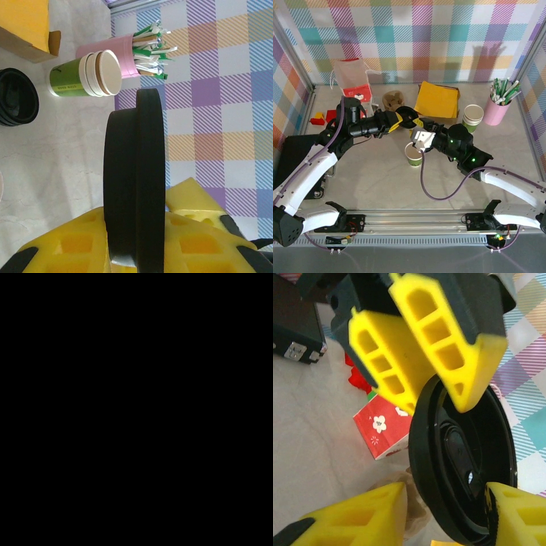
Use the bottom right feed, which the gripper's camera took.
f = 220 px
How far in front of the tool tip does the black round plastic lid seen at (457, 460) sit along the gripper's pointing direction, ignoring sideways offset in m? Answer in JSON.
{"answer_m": 0.023}
